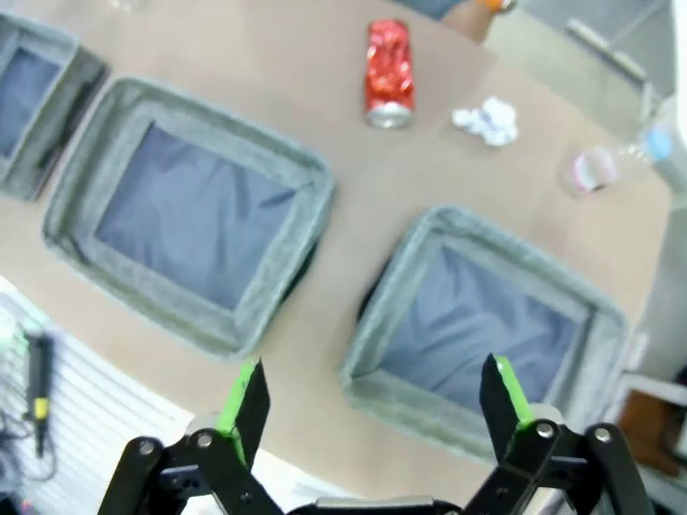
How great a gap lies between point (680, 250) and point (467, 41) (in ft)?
5.619

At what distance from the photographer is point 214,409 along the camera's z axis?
1.399 feet

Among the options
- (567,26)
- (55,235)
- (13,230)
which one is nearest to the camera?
(55,235)

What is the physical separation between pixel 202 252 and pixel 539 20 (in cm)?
181.5

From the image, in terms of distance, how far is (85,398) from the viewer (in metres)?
0.559

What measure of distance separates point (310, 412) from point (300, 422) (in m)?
0.018

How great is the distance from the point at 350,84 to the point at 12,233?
51.3cm

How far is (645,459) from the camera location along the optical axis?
3.837ft

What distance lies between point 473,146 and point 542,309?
0.214 meters

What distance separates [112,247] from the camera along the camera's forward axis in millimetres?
422

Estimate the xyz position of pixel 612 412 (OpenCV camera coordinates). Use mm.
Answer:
(1121, 598, 1272)

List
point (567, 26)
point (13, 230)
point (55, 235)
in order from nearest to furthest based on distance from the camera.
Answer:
point (55, 235)
point (13, 230)
point (567, 26)

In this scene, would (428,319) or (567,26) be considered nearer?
(428,319)

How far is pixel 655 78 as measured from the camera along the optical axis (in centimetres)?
137.0

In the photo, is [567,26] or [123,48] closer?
[123,48]

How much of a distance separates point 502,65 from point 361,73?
0.642 ft

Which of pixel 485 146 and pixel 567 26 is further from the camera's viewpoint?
pixel 567 26

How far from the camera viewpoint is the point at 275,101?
0.438m

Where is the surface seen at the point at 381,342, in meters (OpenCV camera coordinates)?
(0.045, 0.082, 0.425)

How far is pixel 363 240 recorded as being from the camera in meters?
0.435

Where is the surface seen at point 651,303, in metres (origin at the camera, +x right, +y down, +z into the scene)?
(1.361, 0.156, 1.340)

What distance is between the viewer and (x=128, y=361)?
1.394 ft

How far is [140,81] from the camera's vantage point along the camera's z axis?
13.95 inches
